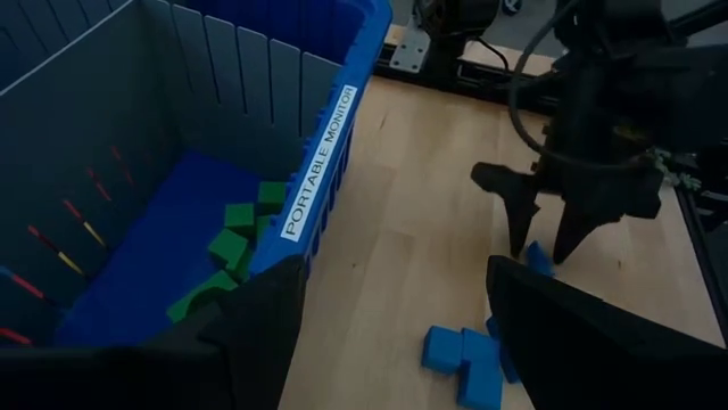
<question>The white label seen at x=297, y=218 is where the blue rectangular block seen at x=444, y=339 needs to go. Does it have to move closer to the camera or farther from the camera?</question>
<answer>closer</answer>
<question>Is the blue rectangular block seen at x=444, y=339 currently to the right of your hand? Yes or no?</question>
<answer>yes</answer>
<question>How should the gripper move laterally to line up with the white label seen at x=297, y=218: to the right or to the left?</question>
<answer>left</answer>
<question>Moving the small green block seen at x=239, y=211 horizontally to reach the blue rectangular block seen at x=444, y=339: right or left?</question>
<answer>right</answer>
